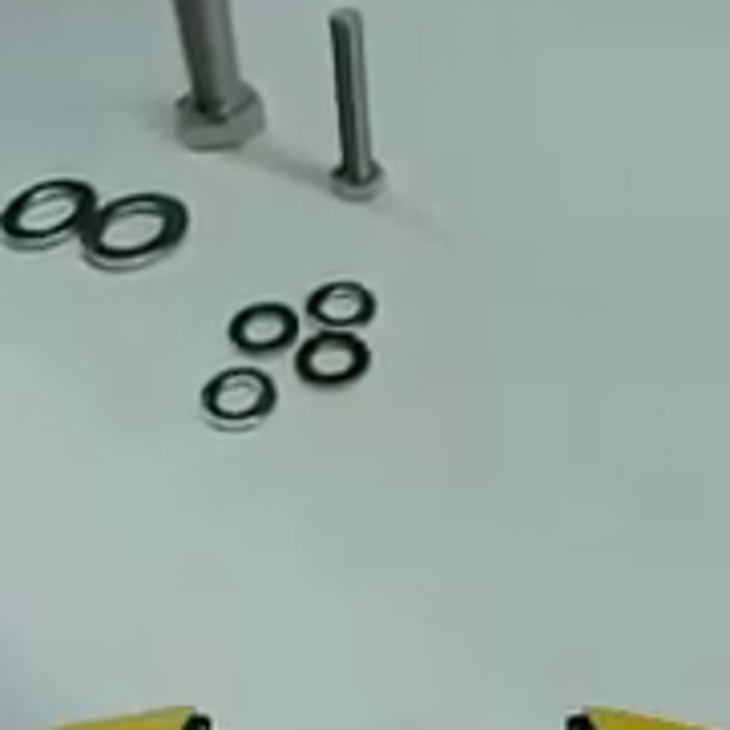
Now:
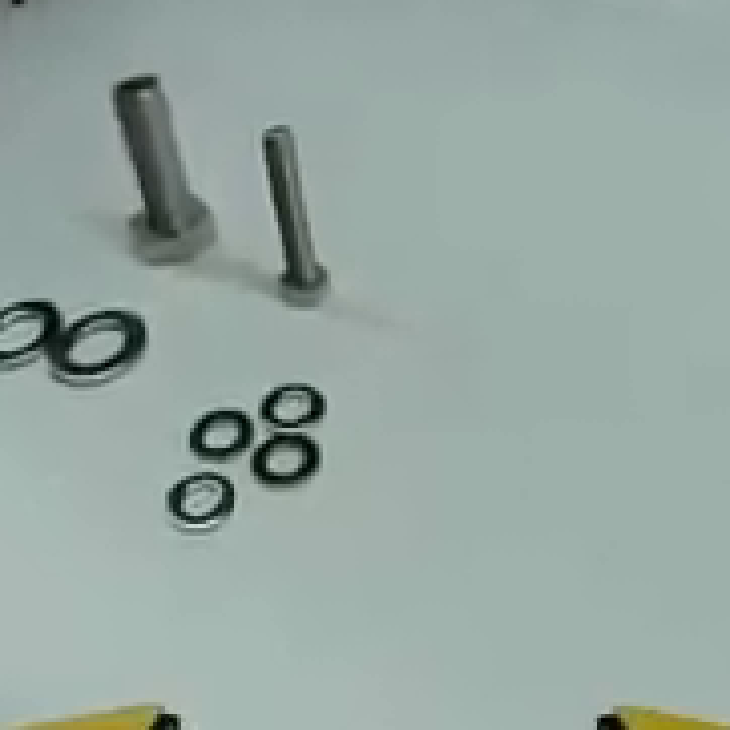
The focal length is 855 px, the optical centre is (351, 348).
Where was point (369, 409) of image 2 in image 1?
[419, 315]
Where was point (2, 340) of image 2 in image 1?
[30, 219]
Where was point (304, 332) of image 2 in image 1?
[356, 228]
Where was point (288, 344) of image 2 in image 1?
[339, 239]
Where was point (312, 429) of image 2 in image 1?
[361, 329]
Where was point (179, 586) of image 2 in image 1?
[209, 495]
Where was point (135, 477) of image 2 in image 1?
[167, 369]
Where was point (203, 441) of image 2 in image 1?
[244, 334]
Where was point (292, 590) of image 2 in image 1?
[334, 500]
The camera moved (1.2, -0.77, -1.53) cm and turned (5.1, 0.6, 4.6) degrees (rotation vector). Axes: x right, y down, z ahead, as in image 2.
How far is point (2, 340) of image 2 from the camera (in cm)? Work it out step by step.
Match in image 1: (30, 219)
Lens distortion: too large to triangulate
Depth: about 29.5 cm
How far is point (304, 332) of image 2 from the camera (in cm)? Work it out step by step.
Match in image 1: (356, 228)
Lens distortion: small
Corrected for the turn = (356, 228) rotated by (-5.1, -0.6, -4.6) degrees = (341, 305)
Parallax in x = 341 - 304 = 37 px
Pixels from centre = 341 - 351 = -10 px
Depth = (focal length * move right - pixels from centre * move ahead) / parallax = (855 * 1.2 - (-10) * (-1.53)) / 37 = (1026 - 15.3) / 37 = 1010.7 / 37 = 27.3 cm
